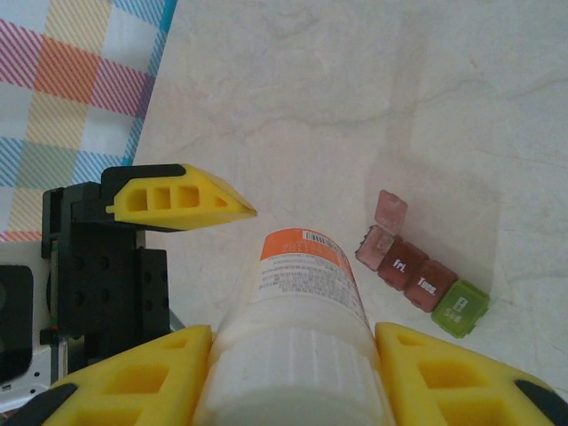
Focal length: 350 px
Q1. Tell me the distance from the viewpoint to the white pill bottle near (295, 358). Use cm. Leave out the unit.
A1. 6.6

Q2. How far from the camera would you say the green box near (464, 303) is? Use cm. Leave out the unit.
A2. 27.2

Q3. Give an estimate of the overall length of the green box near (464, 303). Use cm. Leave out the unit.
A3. 4.2

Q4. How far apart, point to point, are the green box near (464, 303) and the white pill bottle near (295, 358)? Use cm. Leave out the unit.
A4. 25.4

